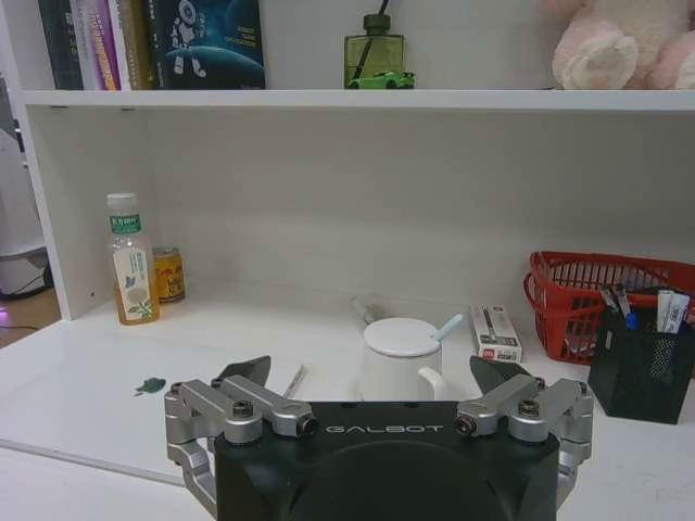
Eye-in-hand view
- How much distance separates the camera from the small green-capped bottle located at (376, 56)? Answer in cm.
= 63.5
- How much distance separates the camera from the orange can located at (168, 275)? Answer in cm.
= 72.7
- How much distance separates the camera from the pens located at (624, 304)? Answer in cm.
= 49.8
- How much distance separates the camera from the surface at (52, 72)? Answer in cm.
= 61.1
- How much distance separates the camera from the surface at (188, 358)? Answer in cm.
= 55.3
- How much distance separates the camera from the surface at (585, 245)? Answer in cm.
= 68.3
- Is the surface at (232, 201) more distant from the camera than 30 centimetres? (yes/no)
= yes
